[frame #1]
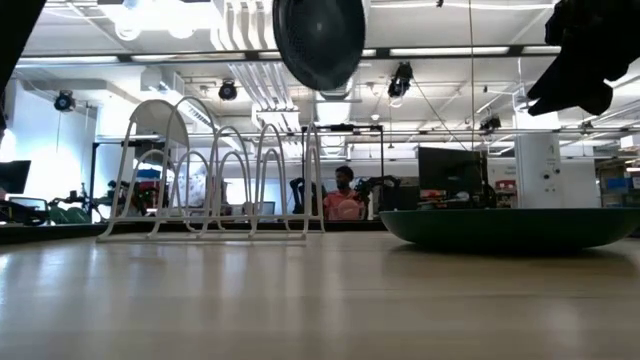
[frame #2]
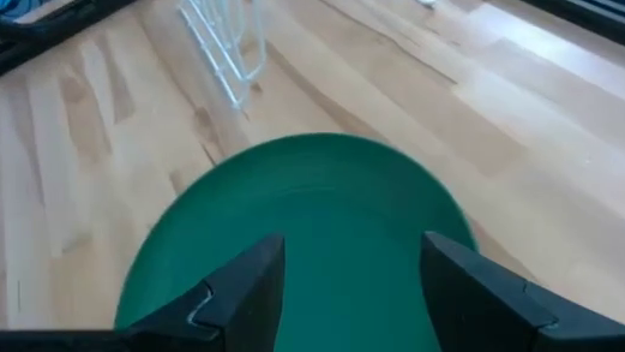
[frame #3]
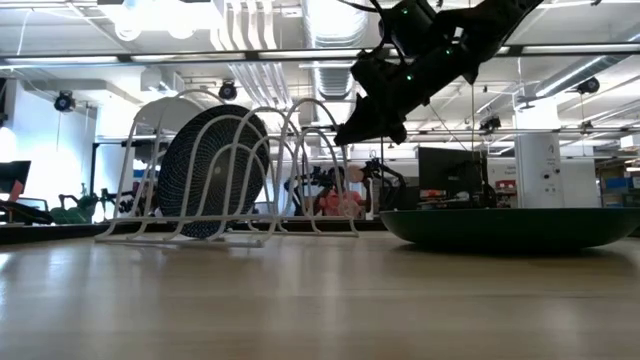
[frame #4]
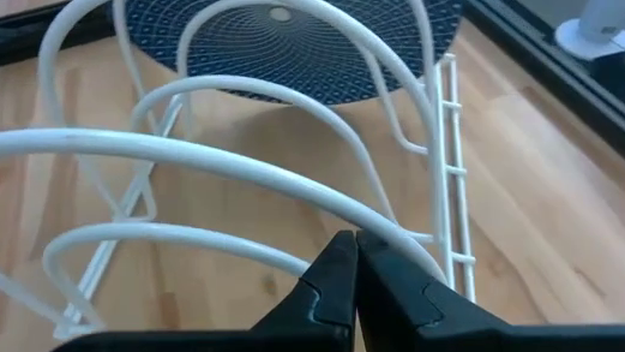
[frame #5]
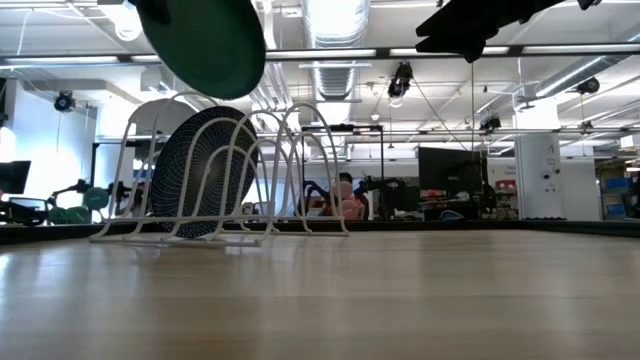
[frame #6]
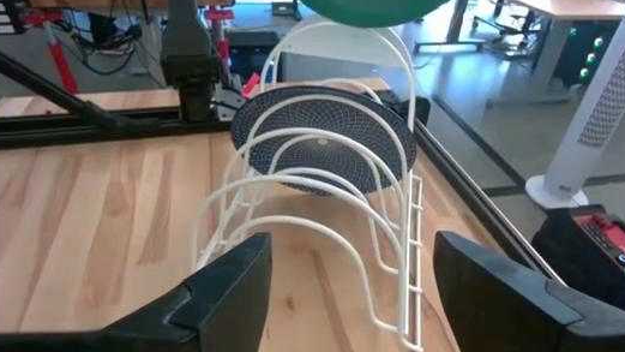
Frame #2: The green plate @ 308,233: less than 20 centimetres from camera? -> No
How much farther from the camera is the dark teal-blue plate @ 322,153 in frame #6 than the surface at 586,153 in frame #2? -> 16.9 centimetres
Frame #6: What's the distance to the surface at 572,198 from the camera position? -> 181.2 centimetres
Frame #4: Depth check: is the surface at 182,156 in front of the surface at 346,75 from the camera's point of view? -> Yes
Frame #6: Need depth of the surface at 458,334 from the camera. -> 9.0 centimetres
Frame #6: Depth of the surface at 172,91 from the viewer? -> 79.3 centimetres
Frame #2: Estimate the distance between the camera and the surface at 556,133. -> 29.9 centimetres
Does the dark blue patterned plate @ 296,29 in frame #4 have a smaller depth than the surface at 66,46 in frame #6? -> Yes
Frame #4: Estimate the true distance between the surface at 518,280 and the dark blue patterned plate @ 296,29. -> 22.2 centimetres
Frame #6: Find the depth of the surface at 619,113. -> 153.9 centimetres
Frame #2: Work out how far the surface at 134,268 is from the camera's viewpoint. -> 29.7 centimetres
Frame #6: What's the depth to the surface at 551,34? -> 245.2 centimetres
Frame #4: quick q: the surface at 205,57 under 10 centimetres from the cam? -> No
